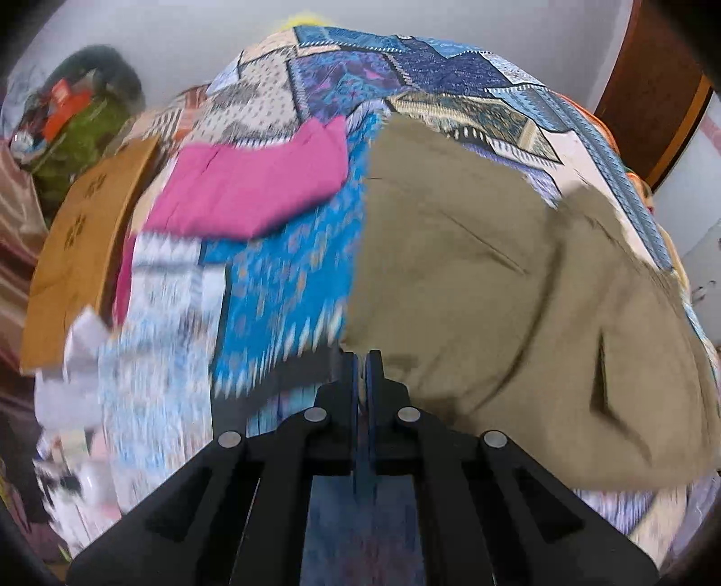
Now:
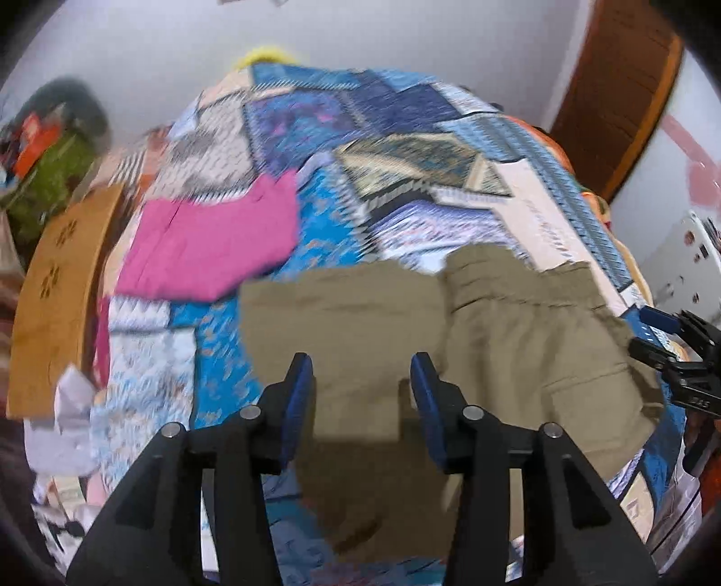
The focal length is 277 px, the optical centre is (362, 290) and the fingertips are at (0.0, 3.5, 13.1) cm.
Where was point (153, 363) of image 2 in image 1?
[177, 301]
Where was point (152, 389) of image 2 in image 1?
[173, 329]
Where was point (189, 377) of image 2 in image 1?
[216, 317]
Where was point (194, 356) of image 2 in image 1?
[224, 294]
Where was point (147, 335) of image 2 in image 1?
[173, 271]
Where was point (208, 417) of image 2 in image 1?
[233, 360]
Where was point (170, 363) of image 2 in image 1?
[195, 301]
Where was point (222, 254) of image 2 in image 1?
[263, 192]
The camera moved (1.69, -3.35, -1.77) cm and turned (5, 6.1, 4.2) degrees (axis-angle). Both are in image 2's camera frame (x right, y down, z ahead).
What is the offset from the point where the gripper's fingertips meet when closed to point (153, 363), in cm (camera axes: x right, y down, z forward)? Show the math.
Same point in image 1: (177, 301)
Lens distortion: too large to triangulate
Estimated depth ≈ 22.3 cm
Right of the camera ≈ -22.0 cm
Down from the camera ≈ 7.6 cm
Offset = (right, down, depth) - fingertips = (-22.0, 7.6, 22.3) - (0.0, 3.5, 13.1) = (-22.0, 4.1, 9.2) cm
Is that point where the fingertips would close? no
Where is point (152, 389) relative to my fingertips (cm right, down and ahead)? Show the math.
Same point in image 1: (173, 329)
Lens distortion: too large to triangulate
Estimated depth ≈ 20.4 cm
Right of the camera ≈ -20.8 cm
Down from the camera ≈ 9.9 cm
Offset = (right, down, depth) - fingertips = (-20.8, 9.9, 20.4) - (0.0, 3.5, 13.1) = (-20.8, 6.4, 7.3) cm
Is that point where the fingertips would close? no
